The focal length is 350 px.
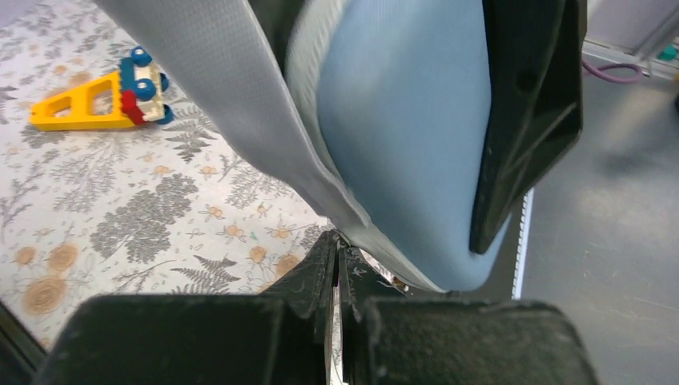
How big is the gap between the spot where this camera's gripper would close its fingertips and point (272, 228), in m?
0.278

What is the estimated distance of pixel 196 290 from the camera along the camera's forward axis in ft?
1.218

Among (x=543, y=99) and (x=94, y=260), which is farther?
(x=94, y=260)

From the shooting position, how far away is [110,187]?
423mm

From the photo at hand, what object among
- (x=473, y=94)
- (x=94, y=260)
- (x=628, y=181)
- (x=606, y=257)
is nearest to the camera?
(x=473, y=94)

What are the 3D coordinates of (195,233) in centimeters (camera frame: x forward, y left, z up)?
(40.3, 17.1, -4.4)

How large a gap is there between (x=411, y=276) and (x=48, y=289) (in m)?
0.402

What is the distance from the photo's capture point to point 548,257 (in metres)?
0.424

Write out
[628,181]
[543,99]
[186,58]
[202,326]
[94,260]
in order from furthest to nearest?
[628,181] → [94,260] → [543,99] → [186,58] → [202,326]

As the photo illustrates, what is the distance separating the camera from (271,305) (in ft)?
0.121

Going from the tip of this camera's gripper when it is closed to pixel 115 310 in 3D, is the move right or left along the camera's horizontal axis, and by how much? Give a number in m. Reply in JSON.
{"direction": "left", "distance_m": 0.020}

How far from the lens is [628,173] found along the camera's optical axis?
1.645 ft

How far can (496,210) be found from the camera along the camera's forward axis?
0.508 feet

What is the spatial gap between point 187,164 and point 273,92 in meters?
0.417

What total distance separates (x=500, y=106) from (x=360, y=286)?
94mm

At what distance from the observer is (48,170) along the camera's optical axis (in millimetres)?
427

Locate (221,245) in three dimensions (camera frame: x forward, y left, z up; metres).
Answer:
(0.398, 0.139, -0.057)

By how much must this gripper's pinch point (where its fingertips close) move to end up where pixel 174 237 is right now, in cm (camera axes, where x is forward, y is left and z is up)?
(24.9, 19.1, -2.9)

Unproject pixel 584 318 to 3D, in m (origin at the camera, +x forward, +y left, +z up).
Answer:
(0.389, -0.279, -0.140)

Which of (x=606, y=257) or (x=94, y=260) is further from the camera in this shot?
(x=606, y=257)

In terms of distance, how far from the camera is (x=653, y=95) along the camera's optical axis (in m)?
0.593

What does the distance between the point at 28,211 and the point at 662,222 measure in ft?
2.646

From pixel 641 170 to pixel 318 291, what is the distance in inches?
24.57

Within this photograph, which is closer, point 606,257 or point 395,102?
point 395,102

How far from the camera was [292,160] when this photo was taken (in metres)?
0.089

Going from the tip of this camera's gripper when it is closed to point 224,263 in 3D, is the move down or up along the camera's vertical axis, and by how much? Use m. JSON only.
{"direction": "down", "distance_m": 0.057}

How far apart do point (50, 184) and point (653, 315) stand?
737 mm
